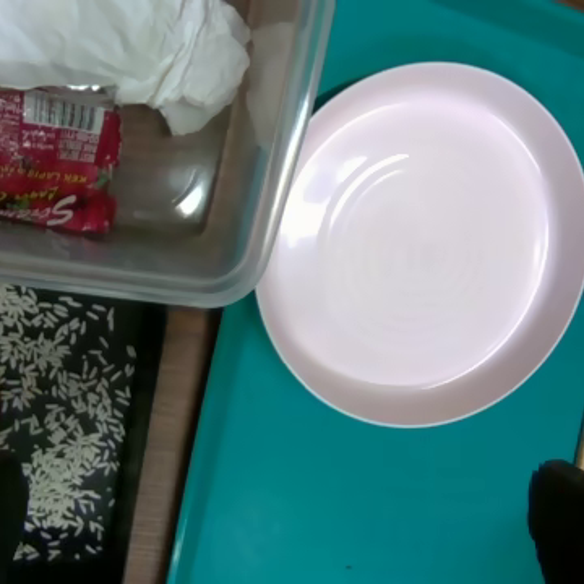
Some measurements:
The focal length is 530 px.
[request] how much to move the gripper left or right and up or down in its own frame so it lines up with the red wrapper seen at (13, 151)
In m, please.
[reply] 0.115 meters left; 0.028 meters up.
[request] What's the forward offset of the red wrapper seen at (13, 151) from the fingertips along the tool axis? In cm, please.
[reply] 15.9 centimeters.
